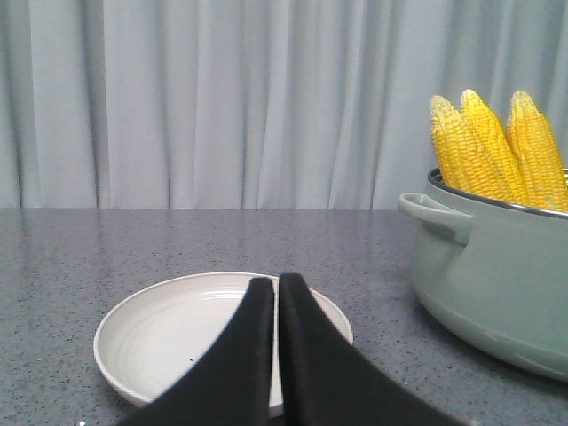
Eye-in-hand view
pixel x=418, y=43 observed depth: 76 centimetres
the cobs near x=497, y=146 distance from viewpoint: 45 centimetres
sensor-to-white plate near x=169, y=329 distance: 38 centimetres
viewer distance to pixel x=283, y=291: 11 centimetres
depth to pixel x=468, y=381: 34 centimetres
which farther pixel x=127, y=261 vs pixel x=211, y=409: pixel x=127, y=261
